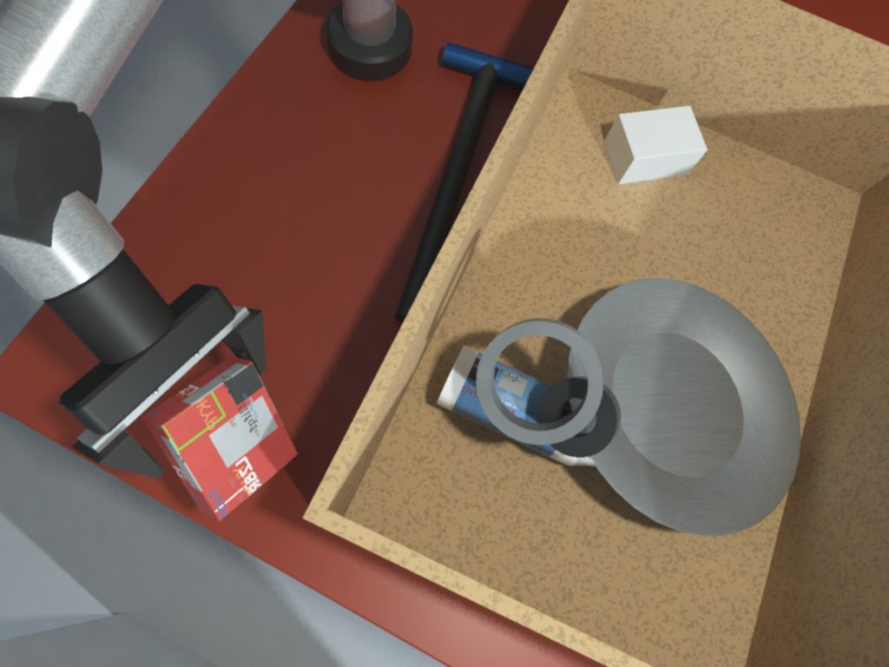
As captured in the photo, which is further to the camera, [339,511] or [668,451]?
[668,451]

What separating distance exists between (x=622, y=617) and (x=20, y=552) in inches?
52.19

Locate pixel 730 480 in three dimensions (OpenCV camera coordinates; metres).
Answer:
(0.259, 0.133, 0.578)

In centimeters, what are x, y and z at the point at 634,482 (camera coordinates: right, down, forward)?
(16.2, 12.7, 54.4)

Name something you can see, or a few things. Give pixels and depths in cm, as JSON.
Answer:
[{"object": "hammer", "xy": [458, 155], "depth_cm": 68.4}]

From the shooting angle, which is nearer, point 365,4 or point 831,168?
point 365,4

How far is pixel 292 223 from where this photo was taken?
0.67 metres

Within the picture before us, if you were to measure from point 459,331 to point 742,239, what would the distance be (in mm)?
339

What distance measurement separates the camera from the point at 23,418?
578 mm

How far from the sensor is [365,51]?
705 mm

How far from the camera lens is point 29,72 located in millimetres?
306

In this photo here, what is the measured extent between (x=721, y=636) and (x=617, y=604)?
0.10 metres

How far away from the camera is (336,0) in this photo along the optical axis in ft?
2.52

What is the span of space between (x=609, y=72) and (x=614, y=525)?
0.51 meters

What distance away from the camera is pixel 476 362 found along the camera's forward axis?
0.57 meters

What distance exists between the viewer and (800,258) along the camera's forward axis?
0.71 meters

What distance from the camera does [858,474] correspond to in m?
0.53

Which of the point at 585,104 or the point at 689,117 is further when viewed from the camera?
the point at 585,104
